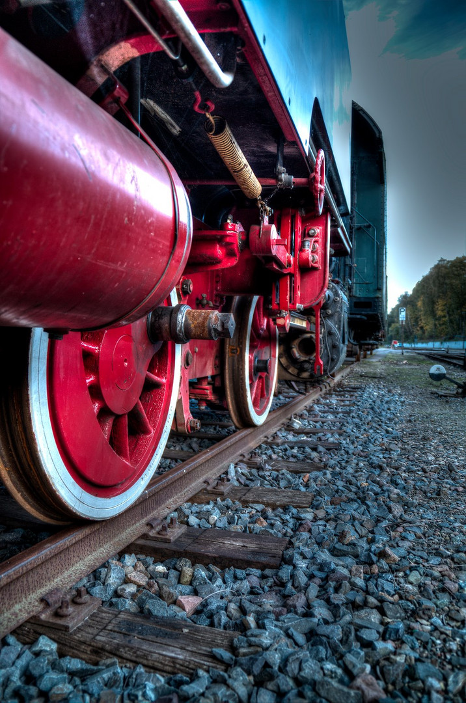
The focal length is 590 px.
Q1. From the camera, how far is the red locomotive wheel near (250,362)? Use m. No need to be exact. Digits only.
A1. 4.2

Q2. Report the depth value at the spot at (61,360). Use m. No need to be exact. Digits only.
A2. 2.1

Q3. What's the range from the camera to the wheel spoke near (121,437)? Use m. No need to be exact. Digits only.
A3. 2.5

